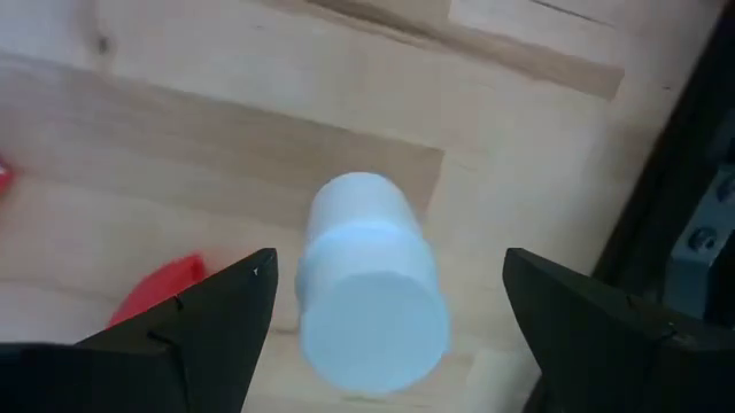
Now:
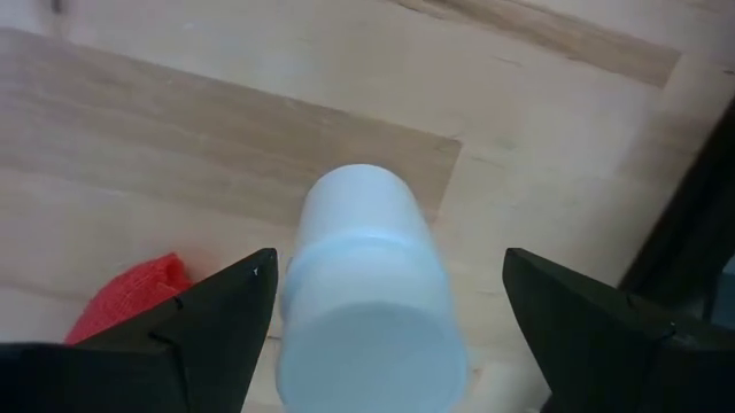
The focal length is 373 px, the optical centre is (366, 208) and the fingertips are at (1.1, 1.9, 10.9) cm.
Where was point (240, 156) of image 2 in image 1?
[255, 168]
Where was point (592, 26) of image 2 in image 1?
[551, 52]
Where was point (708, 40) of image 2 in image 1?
[646, 61]
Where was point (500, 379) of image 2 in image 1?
[491, 366]
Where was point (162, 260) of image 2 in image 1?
[186, 262]
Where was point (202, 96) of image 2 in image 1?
[224, 118]
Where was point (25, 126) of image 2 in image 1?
[71, 147]
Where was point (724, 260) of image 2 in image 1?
[671, 246]
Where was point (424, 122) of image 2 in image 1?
[411, 134]
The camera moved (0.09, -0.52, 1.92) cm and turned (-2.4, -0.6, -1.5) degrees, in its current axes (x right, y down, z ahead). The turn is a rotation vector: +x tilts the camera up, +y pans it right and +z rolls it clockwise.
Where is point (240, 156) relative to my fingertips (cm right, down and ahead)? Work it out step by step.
Match in image 1: (255, 168)
Lens distortion: small
Without the rotation = (255, 168) rotated by (2.4, 0.6, 1.5) degrees = (260, 149)
Parallax in x = 260 − 240 = 20 px
Pixels from centre = 260 − 366 = -106 px
Depth = (focal length × move right − pixels from centre × move ahead) ÷ parallax = (373 × 0.09 − (-106) × 1.92) ÷ 20 = (33.57 − (-203.52)) ÷ 20 = 237.09 ÷ 20 = 11.9 cm
Right of the camera = (x − centre x) × depth ÷ focal length = (240 − 366) × 11.9 ÷ 373 = -4.0 cm
Down from the camera = (y − centre y) × depth ÷ focal length = (156 − 208) × 11.9 ÷ 373 = -1.7 cm
Offset = (right, down, depth) − fingertips = (-4.0, -1.7, 11.9) − (1.1, 1.9, 10.9) = (-5.1, -3.6, 1.0) cm
Would closing now pinch that exact spot? no
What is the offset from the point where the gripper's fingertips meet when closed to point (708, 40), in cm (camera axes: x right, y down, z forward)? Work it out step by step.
Match in image 1: (646, 61)
Lens distortion: small
Without the rotation = (646, 61) rotated by (2.4, 0.6, 1.5) degrees = (661, 49)
Parallax in x = 661 − 708 = -47 px
Pixels from centre = 661 − 366 = 295 px
Depth = (focal length × move right − pixels from centre × move ahead) ÷ parallax = (373 × 0.09 − 295 × 1.92) ÷ (-47) = (33.57 − 566.4) ÷ (-47) = -532.83 ÷ (-47) = 11.3 cm
Right of the camera = (x − centre x) × depth ÷ focal length = (708 − 366) × 11.3 ÷ 373 = 10.4 cm
Down from the camera = (y − centre y) × depth ÷ focal length = (40 − 208) × 11.3 ÷ 373 = -5.1 cm
Offset = (right, down, depth) − fingertips = (10.4, -5.1, 11.3) − (1.1, 1.9, 10.9) = (9.3, -7.0, 0.4) cm
Would closing now pinch that exact spot? no
